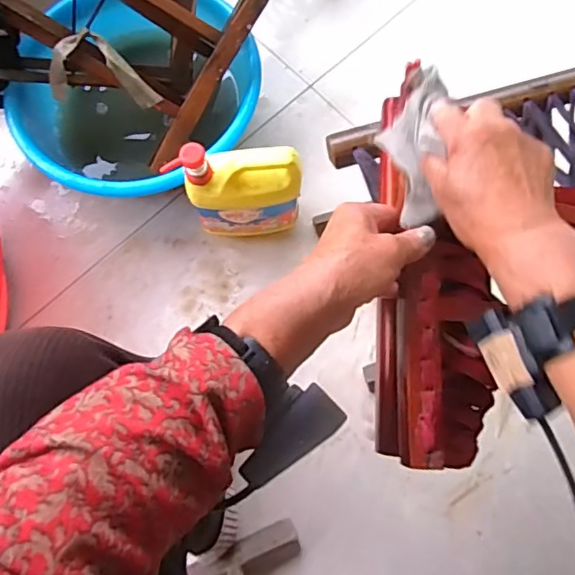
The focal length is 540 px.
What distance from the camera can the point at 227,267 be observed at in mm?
859

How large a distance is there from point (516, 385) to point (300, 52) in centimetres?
79.6

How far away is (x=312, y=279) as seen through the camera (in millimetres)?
372

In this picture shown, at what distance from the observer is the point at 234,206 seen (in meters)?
0.702

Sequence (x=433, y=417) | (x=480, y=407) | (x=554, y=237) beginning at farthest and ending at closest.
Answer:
(x=480, y=407) → (x=433, y=417) → (x=554, y=237)

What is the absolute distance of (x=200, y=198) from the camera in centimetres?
68.0

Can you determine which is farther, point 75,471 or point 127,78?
point 127,78

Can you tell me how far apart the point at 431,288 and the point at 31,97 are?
0.706 metres

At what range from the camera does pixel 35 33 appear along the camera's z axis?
0.667 m

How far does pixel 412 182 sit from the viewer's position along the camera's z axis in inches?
17.18

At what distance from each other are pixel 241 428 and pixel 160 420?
49 mm

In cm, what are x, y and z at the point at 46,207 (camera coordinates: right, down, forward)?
(-40.7, -13.8, 89.3)

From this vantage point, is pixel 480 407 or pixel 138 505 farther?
pixel 480 407

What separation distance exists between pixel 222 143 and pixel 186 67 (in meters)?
0.148

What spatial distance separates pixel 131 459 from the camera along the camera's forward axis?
31.2 cm

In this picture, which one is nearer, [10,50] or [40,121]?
[10,50]

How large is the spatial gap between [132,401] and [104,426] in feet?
0.067

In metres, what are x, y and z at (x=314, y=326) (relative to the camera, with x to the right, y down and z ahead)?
(0.017, 0.023, 0.375)

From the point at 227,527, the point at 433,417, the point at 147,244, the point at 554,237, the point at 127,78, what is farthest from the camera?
the point at 147,244

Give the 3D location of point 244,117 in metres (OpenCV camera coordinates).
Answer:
(-0.063, -0.252, 0.766)

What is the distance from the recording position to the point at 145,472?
12.26 inches

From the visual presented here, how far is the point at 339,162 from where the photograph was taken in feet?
1.812

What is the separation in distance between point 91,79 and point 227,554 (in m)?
0.673
